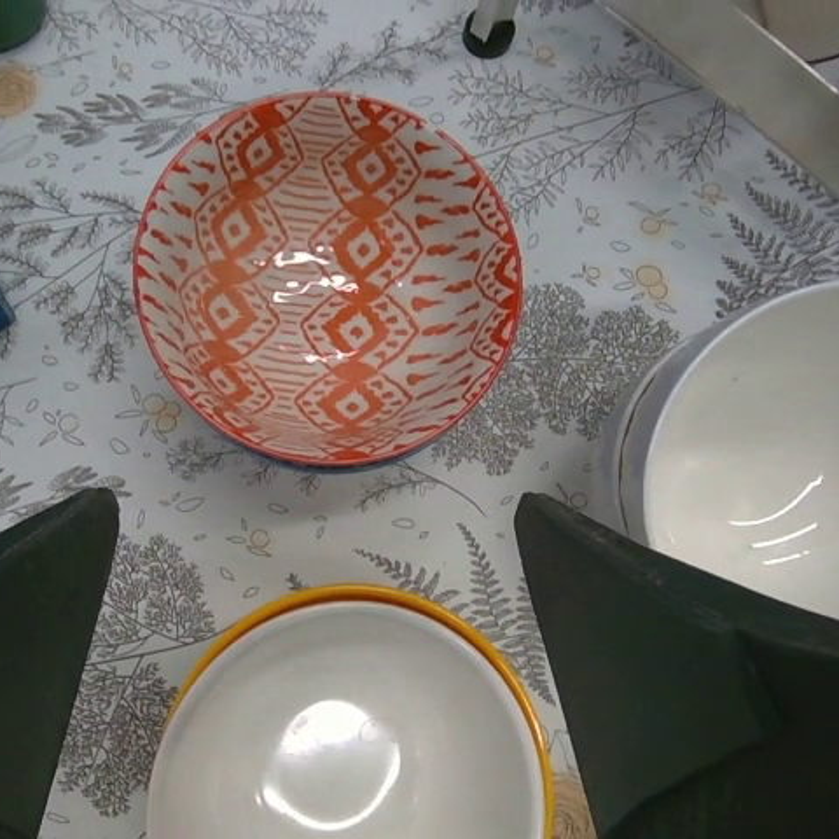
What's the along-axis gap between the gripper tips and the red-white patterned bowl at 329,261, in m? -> 0.12 m
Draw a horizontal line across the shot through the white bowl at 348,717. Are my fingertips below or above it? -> above
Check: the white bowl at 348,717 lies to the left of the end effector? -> no
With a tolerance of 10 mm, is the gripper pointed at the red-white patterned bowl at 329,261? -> no
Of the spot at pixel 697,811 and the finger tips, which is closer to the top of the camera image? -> the finger tips
